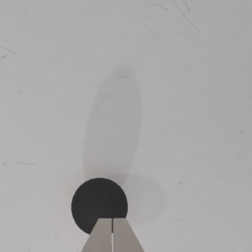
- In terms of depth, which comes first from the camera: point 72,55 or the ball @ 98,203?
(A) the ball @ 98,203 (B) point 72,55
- A
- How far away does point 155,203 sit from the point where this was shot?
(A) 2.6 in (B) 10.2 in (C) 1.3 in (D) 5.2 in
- B
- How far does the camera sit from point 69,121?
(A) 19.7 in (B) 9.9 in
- B
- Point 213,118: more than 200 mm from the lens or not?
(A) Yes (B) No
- A
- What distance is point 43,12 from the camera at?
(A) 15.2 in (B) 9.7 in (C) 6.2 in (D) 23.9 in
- B
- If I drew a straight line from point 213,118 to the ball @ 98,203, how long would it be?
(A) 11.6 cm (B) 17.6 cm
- A
